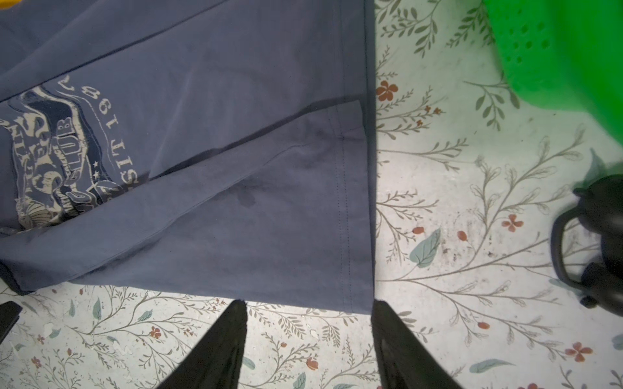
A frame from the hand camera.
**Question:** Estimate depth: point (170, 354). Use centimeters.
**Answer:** 25.6 centimeters.

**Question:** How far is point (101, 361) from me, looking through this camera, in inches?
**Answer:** 11.4 inches.

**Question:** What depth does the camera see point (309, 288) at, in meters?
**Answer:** 0.200 meters.

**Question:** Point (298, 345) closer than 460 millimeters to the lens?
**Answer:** Yes.

